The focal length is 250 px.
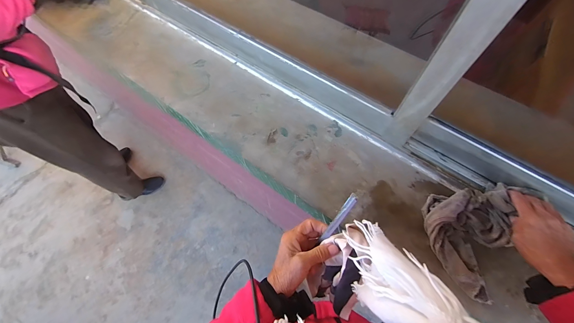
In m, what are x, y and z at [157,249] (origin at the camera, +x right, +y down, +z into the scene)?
(-0.688, 0.468, 1.333)

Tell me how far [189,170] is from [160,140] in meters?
0.300

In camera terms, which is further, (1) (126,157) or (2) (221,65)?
(1) (126,157)

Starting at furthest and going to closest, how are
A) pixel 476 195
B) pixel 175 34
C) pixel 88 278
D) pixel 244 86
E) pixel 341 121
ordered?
pixel 88 278 > pixel 175 34 > pixel 244 86 > pixel 341 121 > pixel 476 195

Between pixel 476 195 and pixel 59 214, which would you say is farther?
pixel 59 214

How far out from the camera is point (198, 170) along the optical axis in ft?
5.106

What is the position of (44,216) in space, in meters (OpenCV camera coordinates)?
(-1.421, 0.323, 1.472)

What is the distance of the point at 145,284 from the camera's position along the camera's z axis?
1253mm

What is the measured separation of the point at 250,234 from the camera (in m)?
1.370

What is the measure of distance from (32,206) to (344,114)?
6.342 feet

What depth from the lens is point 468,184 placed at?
18.85 inches

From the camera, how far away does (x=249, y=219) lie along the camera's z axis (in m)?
1.404

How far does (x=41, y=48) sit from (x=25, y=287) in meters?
1.161

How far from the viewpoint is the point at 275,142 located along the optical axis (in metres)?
0.567

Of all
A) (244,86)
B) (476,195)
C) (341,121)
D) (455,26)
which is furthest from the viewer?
(244,86)

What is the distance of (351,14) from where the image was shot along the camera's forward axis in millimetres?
1628

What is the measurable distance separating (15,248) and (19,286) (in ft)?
0.733

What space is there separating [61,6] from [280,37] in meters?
0.669

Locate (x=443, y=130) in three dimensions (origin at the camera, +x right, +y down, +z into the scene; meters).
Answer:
(0.290, -0.057, 0.466)

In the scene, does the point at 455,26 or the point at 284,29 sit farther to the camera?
the point at 284,29

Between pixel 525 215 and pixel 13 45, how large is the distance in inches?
49.00

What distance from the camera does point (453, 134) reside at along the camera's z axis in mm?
457

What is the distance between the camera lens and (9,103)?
0.679m
